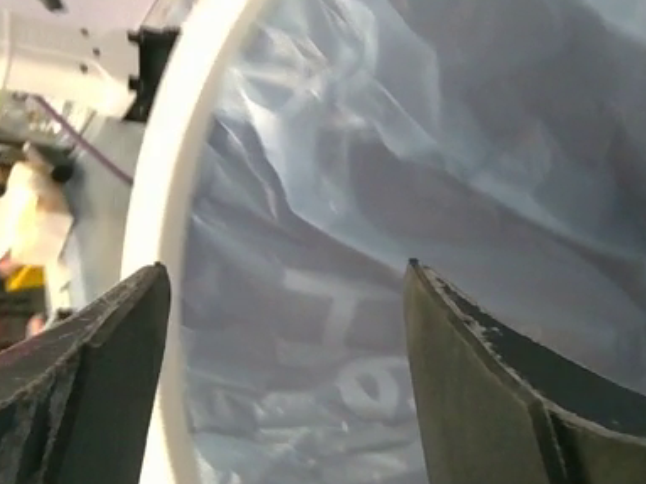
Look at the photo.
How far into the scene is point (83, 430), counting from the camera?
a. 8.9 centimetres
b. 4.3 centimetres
a.
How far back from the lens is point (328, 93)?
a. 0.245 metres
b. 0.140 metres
a.
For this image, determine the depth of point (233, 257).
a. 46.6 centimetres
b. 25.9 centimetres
b.
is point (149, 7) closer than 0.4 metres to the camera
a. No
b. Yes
a.
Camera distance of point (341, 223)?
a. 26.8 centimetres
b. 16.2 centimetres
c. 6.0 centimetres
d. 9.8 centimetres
a.
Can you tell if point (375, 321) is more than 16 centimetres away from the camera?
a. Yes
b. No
a.
